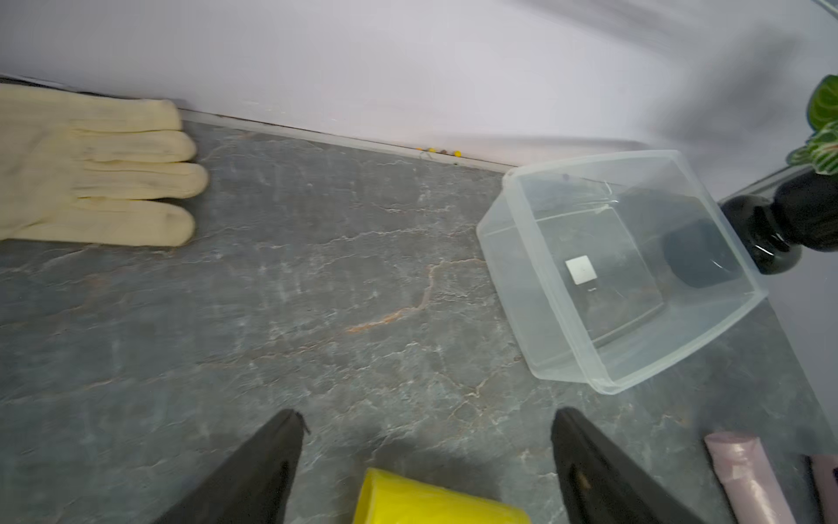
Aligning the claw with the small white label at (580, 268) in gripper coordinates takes 0.209 m right and 0.096 m down.
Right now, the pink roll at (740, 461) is 0.422 m from the gripper tips.
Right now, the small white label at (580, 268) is 0.358 m from the gripper tips.
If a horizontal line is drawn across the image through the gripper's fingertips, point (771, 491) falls below it.
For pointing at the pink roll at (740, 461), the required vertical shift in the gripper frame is down.
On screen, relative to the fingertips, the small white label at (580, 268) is higher.
